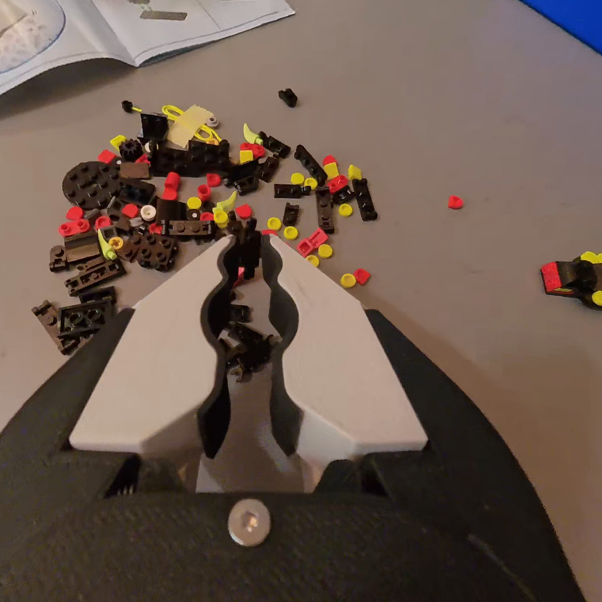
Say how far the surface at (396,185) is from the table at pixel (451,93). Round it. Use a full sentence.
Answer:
The segment joining the surface at (396,185) and the table at pixel (451,93) has a length of 10 centimeters.
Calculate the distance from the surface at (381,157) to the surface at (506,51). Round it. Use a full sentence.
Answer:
The Euclidean distance from the surface at (381,157) to the surface at (506,51) measures 17 centimeters.
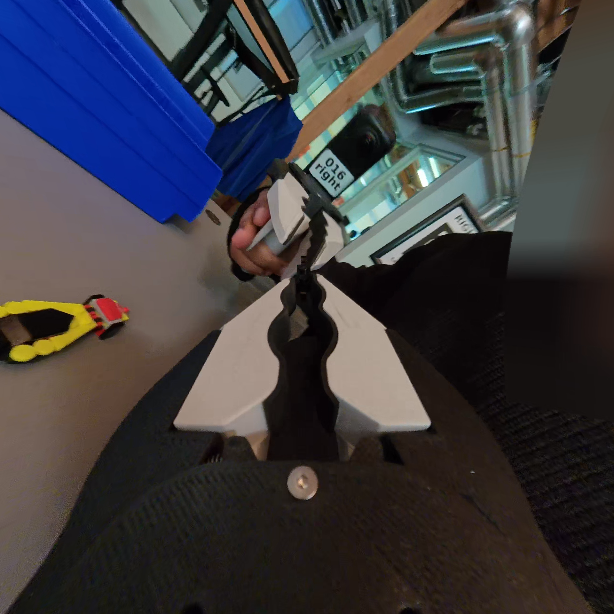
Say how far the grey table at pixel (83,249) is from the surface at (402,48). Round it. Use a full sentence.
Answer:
The segment joining the grey table at pixel (83,249) and the surface at (402,48) has a length of 304 centimeters.
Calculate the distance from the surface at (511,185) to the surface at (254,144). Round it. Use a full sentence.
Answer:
The Euclidean distance from the surface at (511,185) to the surface at (254,144) measures 253 centimeters.
